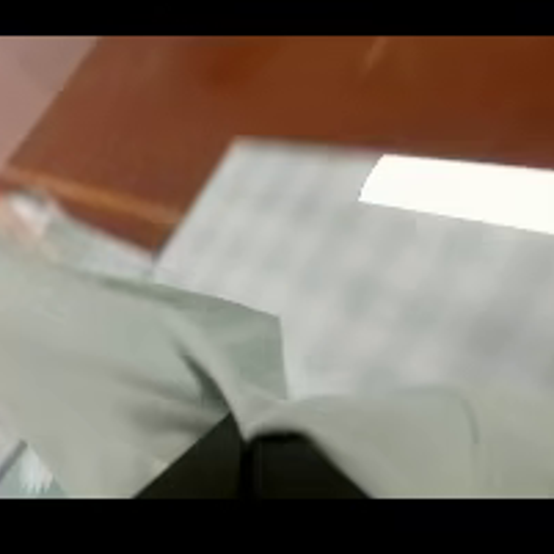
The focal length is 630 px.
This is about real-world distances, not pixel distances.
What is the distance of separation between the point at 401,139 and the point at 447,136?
0.058 meters

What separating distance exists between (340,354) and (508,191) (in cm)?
21.8

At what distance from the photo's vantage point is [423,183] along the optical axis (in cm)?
67.4

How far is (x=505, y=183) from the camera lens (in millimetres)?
612

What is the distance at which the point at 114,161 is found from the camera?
1160mm

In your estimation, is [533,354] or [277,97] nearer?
[533,354]

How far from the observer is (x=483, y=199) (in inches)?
24.26

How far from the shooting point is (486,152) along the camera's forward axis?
64.8 cm

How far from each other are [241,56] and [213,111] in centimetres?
11.5

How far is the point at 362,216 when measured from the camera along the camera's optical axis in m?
0.703

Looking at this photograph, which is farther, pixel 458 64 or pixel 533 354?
pixel 458 64

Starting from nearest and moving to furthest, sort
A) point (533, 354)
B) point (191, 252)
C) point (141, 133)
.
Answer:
point (533, 354), point (191, 252), point (141, 133)

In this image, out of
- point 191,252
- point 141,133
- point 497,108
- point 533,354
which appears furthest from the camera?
point 141,133

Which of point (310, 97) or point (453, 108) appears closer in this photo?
point (453, 108)

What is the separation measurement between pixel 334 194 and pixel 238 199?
0.157m

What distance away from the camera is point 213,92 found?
106.1 cm

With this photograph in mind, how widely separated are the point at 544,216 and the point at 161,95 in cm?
81.0

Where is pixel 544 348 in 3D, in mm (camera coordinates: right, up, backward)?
(211, -57, -510)

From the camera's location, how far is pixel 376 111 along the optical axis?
30.84 inches

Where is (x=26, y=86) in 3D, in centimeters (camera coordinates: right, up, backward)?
(-58.4, 44.3, -146.7)

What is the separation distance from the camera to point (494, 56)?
2.339 feet

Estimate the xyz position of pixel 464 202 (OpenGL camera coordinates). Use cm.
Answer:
(18.1, 7.2, -62.8)

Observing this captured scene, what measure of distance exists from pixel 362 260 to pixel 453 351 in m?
0.154
